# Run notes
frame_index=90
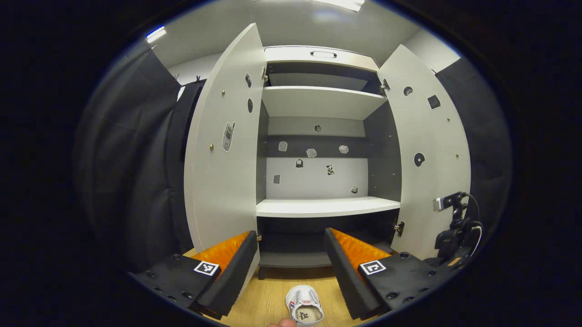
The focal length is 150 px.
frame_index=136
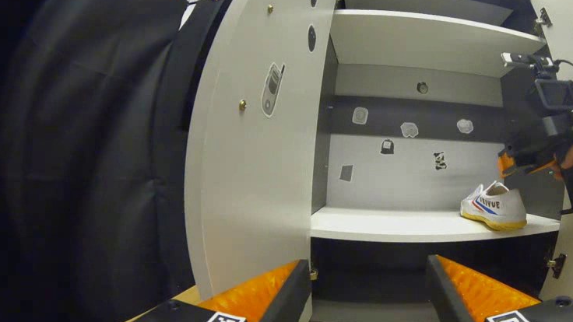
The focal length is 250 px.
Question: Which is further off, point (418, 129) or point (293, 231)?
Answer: Point (418, 129)

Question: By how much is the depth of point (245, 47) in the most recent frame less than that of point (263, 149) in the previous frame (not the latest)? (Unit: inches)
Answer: 16.4 inches

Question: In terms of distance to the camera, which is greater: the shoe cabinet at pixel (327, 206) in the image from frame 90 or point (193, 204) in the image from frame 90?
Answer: The shoe cabinet at pixel (327, 206) in the image from frame 90

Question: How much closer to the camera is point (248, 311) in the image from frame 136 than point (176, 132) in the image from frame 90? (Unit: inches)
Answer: 26.9 inches

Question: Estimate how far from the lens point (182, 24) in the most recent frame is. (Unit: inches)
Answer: ~39.2 inches

